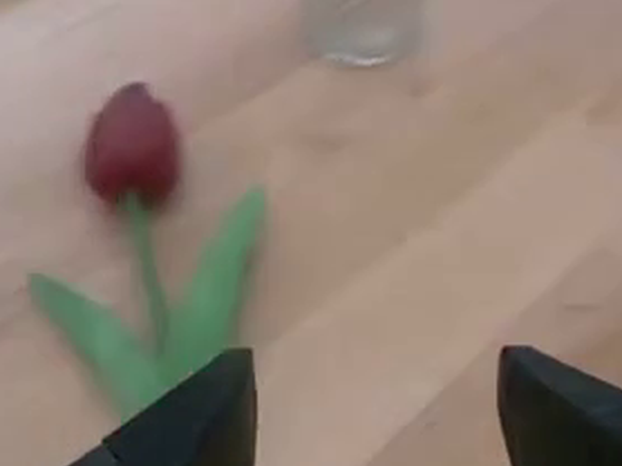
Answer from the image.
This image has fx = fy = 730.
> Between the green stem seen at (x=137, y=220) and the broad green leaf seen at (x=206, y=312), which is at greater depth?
The green stem.
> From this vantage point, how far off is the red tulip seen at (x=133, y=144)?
Around 24.9 centimeters.
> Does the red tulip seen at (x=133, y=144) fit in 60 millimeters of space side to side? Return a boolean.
True
